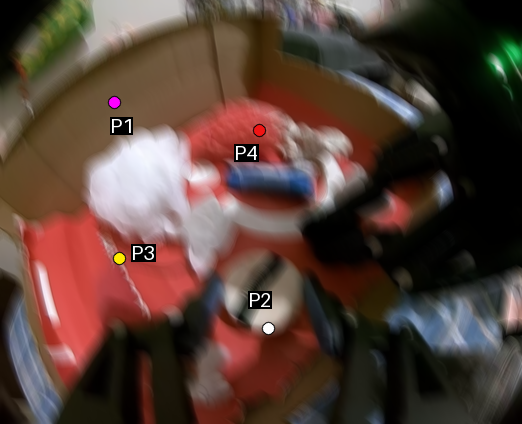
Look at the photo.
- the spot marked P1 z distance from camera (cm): 12.2
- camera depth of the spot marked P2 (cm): 10.9
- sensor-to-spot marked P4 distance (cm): 16.0
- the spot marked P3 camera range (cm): 14.7
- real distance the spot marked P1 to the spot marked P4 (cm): 14.6
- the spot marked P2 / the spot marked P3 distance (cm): 14.2
